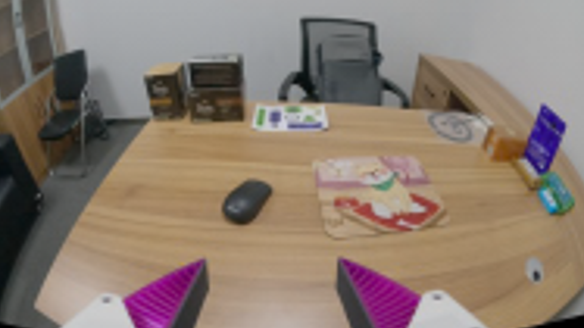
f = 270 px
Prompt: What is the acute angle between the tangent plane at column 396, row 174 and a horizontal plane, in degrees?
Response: 0

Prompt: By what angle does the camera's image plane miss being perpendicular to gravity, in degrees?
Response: 50

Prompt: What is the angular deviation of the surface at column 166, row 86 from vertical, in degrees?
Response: 0

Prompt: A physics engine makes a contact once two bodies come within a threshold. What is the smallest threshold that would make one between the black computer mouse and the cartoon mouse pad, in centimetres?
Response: 9.1

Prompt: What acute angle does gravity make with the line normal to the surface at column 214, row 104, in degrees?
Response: 87

